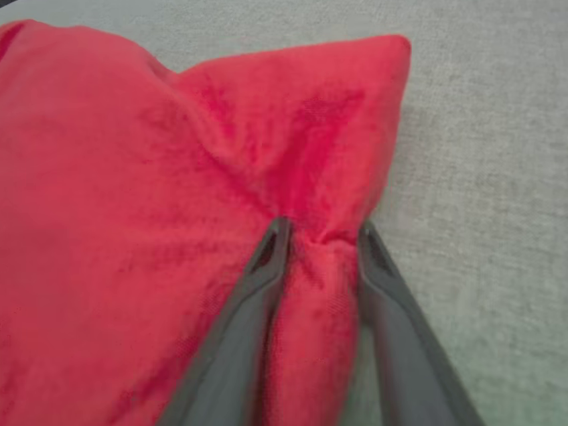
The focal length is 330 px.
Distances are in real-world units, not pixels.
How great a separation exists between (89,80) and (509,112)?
0.156 meters

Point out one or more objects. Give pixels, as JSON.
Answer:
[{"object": "cloth", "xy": [98, 207]}]

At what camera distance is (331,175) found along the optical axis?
0.315 feet

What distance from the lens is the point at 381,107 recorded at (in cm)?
9.2

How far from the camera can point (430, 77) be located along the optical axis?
0.130 m

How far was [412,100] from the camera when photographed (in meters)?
0.124

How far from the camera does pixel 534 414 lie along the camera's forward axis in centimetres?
6.3

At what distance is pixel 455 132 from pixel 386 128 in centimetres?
3.6

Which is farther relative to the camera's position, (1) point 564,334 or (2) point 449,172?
(2) point 449,172

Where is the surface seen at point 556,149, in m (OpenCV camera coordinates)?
(0.089, -0.021, 0.096)

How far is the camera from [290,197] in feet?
0.341

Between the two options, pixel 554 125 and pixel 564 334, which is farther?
pixel 554 125

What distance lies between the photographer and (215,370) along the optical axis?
0.064 metres

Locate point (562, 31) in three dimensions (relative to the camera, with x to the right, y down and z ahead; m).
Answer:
(0.128, -0.084, 0.132)

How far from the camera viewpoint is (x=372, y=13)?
0.569ft

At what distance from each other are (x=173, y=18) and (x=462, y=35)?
0.579ft

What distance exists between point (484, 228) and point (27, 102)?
0.165 m

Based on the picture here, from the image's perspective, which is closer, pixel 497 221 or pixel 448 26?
pixel 497 221
